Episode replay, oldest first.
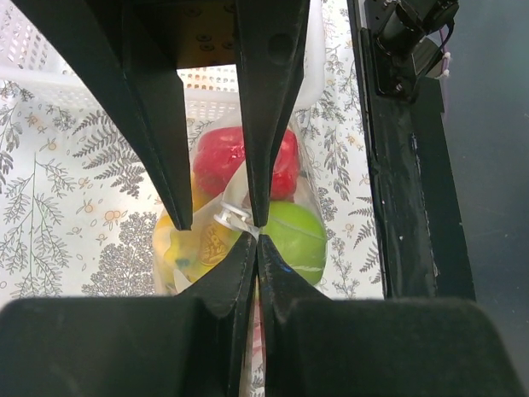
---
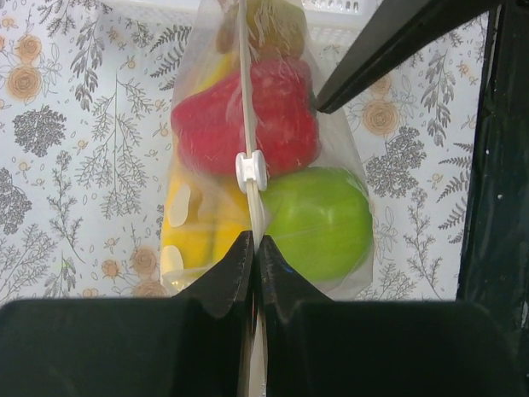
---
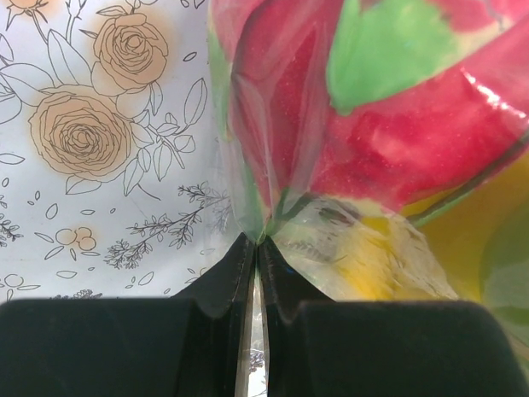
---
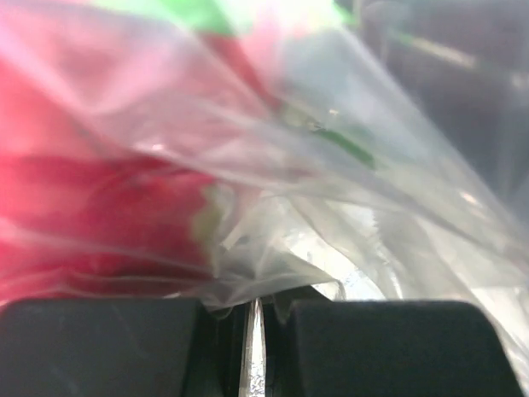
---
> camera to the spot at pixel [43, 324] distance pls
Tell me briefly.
Depth: 3.1 cm.
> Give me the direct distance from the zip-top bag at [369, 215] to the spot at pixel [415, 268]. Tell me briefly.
Looks like 4.1 cm.
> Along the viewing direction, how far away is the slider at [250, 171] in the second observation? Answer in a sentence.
It's about 12.6 cm away.
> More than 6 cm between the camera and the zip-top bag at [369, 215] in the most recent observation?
yes
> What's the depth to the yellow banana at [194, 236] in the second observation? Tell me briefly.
Somewhere near 19.6 cm.
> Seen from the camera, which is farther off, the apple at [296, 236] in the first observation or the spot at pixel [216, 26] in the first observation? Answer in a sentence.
The apple at [296, 236] in the first observation is the more distant one.
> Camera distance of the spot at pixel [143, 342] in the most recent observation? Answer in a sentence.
It's roughly 3.1 cm from the lens.
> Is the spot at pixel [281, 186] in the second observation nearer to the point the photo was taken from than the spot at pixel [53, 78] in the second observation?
yes
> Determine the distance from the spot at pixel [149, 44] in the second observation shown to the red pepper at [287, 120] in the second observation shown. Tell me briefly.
About 28.0 cm, straight-line.
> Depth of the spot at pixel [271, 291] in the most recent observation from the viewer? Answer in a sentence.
The camera is 8.3 cm from the spot at pixel [271, 291] in the most recent observation.
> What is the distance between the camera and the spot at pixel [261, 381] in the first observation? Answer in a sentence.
Its depth is about 6.7 cm.
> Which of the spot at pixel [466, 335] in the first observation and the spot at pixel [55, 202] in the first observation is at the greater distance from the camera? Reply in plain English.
The spot at pixel [55, 202] in the first observation, I'd say.
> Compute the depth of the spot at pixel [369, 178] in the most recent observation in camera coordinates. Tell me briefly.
About 15.0 cm.
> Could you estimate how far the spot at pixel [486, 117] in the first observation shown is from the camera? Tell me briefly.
Maybe 54.5 cm.
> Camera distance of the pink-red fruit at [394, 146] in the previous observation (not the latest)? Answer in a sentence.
The camera is 15.2 cm from the pink-red fruit at [394, 146] in the previous observation (not the latest).
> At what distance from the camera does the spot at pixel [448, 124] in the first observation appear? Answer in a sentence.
I'd say 52.2 cm.
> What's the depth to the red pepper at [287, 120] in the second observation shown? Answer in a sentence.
That's 18.5 cm.
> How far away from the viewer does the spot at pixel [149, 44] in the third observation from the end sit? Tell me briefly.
38.2 cm from the camera.
